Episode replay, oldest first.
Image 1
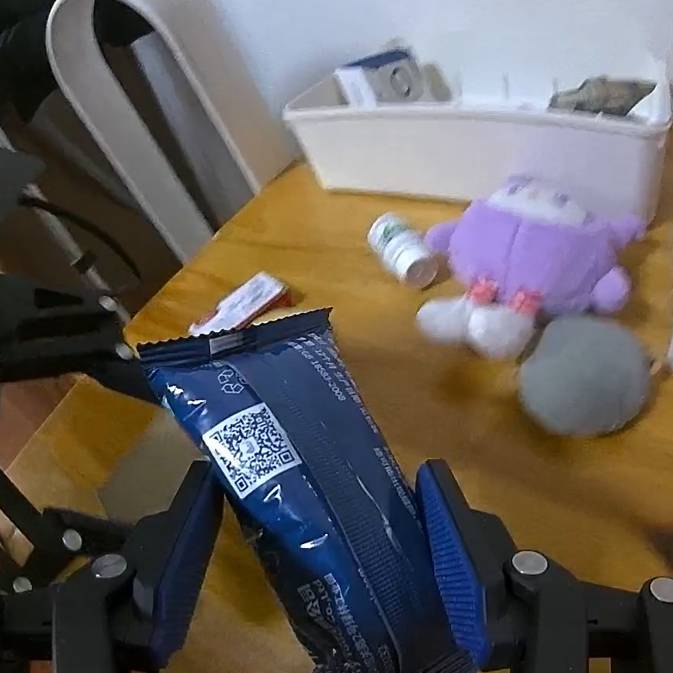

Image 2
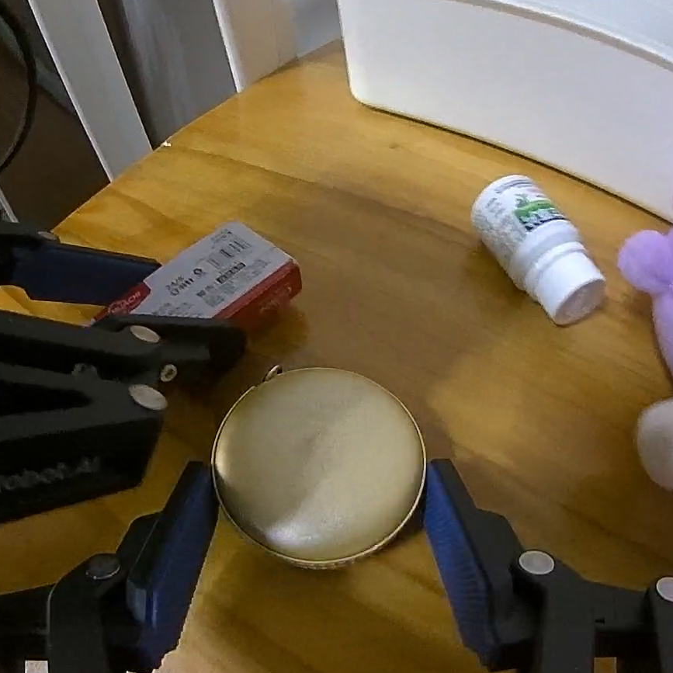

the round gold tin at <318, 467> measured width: 56 millimetres
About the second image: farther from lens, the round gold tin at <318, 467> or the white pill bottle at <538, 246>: The white pill bottle
